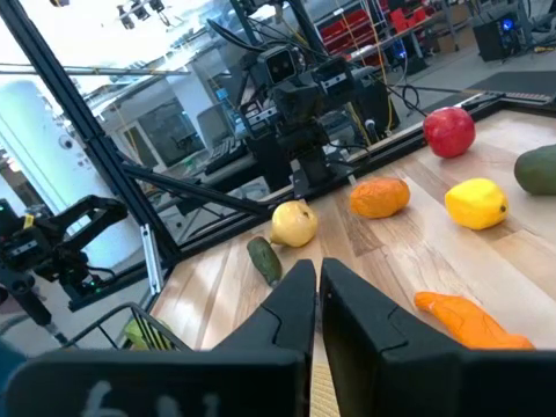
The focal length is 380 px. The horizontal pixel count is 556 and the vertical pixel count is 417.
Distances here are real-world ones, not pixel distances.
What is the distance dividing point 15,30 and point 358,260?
717 mm

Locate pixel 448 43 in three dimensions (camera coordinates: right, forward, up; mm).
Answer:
(2417, 5228, 2335)

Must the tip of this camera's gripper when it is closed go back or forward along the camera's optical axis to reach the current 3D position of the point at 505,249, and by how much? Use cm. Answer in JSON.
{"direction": "forward", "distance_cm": 24.8}

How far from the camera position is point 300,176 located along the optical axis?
810mm

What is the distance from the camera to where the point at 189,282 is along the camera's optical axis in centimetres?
69.2

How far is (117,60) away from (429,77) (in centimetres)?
407.0

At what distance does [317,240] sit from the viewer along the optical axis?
1.898ft

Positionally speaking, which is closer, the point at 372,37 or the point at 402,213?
the point at 402,213

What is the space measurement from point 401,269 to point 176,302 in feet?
1.284

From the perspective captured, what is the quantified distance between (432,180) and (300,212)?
8.18 inches

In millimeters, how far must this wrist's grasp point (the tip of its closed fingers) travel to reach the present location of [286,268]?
447

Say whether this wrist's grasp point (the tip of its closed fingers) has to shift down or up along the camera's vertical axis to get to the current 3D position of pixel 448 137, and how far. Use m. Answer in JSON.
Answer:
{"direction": "up", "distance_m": 0.131}

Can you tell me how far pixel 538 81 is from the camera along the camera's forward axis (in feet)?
11.048

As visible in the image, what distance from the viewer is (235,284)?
58.2 cm

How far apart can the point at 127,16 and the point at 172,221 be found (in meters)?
4.391

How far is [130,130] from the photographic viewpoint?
467.2 cm

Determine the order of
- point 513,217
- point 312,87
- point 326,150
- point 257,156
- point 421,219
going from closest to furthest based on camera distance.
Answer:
1. point 513,217
2. point 421,219
3. point 312,87
4. point 326,150
5. point 257,156

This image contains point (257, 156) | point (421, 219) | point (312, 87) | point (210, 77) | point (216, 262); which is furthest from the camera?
point (210, 77)

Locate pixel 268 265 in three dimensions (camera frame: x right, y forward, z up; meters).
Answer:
(-0.014, 0.533, -0.082)

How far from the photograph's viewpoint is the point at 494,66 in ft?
14.713

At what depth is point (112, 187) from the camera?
76.5 cm

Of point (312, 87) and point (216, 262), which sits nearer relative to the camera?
point (312, 87)

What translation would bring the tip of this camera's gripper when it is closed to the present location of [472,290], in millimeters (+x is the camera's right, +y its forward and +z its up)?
(164, 226, -55)

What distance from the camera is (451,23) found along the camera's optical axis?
197.15 inches

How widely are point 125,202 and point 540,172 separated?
2.349 ft

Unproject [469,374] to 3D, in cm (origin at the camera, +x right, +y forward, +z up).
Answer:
(1.9, 3.6, -1.6)

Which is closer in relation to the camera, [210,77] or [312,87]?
[312,87]
